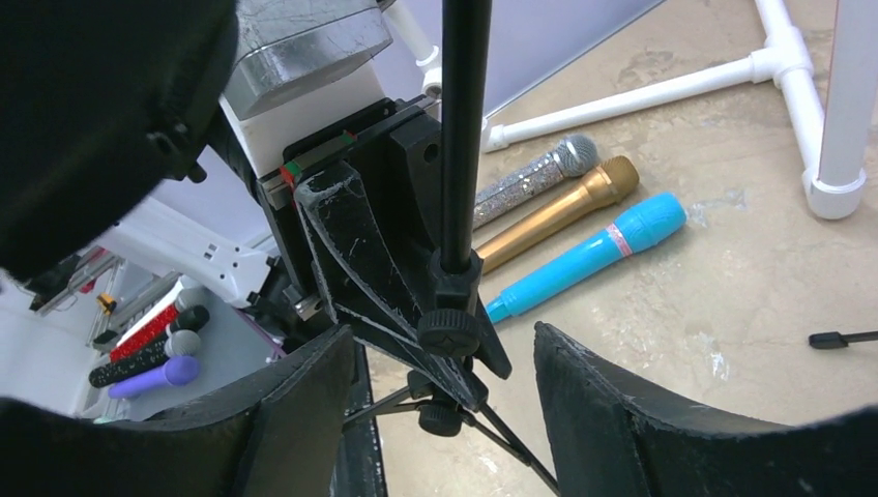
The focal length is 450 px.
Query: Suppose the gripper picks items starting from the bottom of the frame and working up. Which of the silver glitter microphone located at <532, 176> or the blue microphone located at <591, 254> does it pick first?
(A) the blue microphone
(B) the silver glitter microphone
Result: A
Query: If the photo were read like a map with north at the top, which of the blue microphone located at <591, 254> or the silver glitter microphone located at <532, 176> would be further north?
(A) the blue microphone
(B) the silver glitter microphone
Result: B
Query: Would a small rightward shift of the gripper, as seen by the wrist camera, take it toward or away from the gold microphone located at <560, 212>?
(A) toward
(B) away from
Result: A
